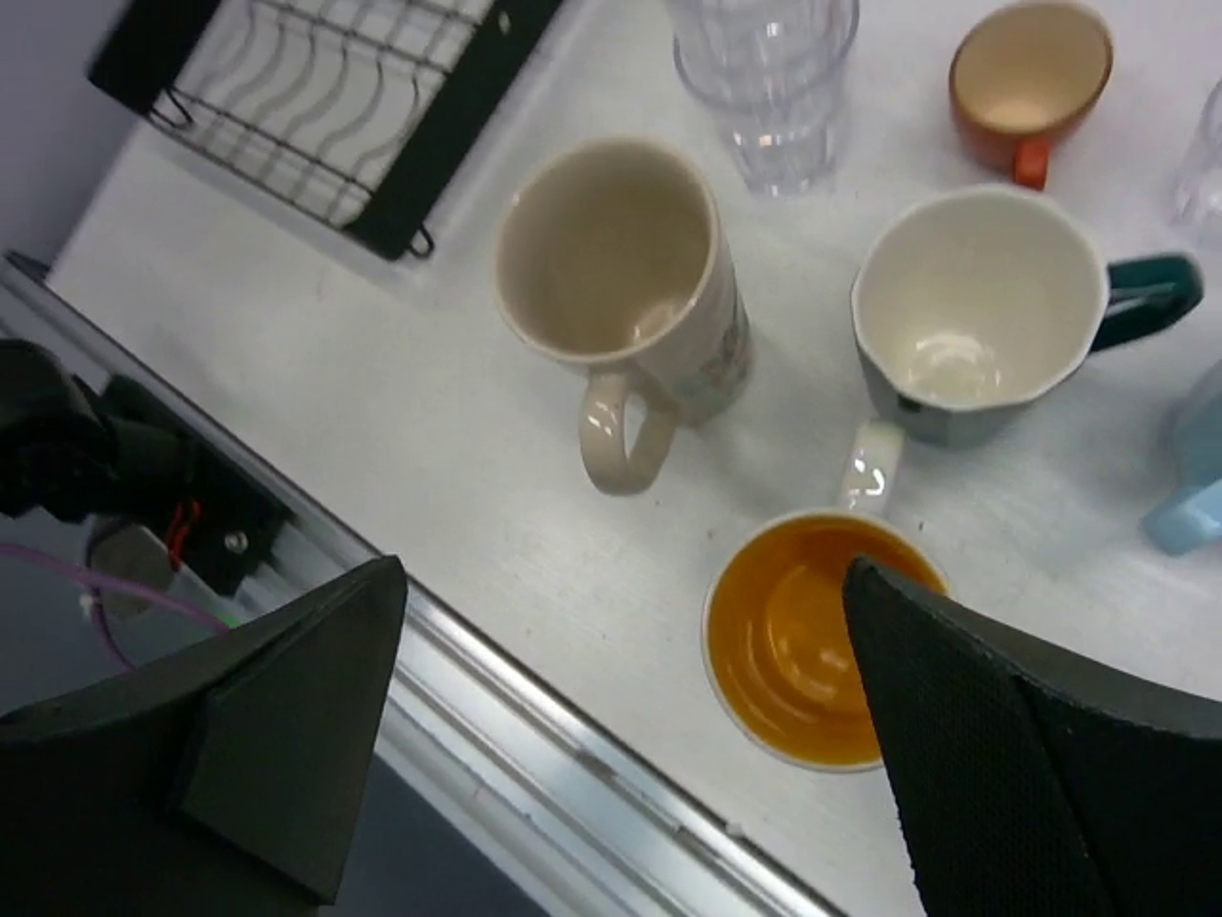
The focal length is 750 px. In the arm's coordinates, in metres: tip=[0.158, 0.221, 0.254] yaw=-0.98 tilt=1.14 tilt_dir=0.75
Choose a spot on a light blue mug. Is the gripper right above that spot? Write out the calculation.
Light blue mug: pixel (1186, 524)
Where the gripper would land: (785, 612)
Gap right in the picture ≈ 0.141 m
Gap up in the picture ≈ 0.021 m
Picture right, in the arm's axes = (cos(yaw), sin(yaw)) = (cos(-0.98), sin(-0.98)) = (0.557, -0.830)
Picture up, in the arm's axes = (-sin(yaw), cos(yaw)) = (0.830, 0.557)
Move = gap right * picture right + gap up * picture up = 0.141 * (0.557, -0.830) + 0.021 * (0.830, 0.557) = (0.096, -0.105) m
Target = tip + move = (0.158, 0.221) + (0.096, -0.105) = (0.254, 0.116) m
Length of the move = sqrt(0.096^2 + (-0.105)^2) = 0.142 m
Lined up (within 0.02 m)? 0.142 >= 0.02, so no
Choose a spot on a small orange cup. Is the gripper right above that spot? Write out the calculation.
Small orange cup: pixel (1033, 65)
Where the gripper would land: (785, 612)
Gap right in the picture ≈ 0.127 m
Gap up in the picture ≈ 0.230 m
Picture right, in the arm's axes = (cos(yaw), sin(yaw)) = (cos(-0.98), sin(-0.98)) = (0.557, -0.830)
Picture up, in the arm's axes = (-sin(yaw), cos(yaw)) = (0.830, 0.557)
Move = gap right * picture right + gap up * picture up = 0.127 * (0.557, -0.830) + 0.230 * (0.830, 0.557) = (0.262, 0.023) m
Target = tip + move = (0.158, 0.221) + (0.262, 0.023) = (0.420, 0.244) m
Length of the move = sqrt(0.262^2 + 0.023^2) = 0.263 m
Lined up (within 0.02 m)? 0.263 >= 0.02, so no
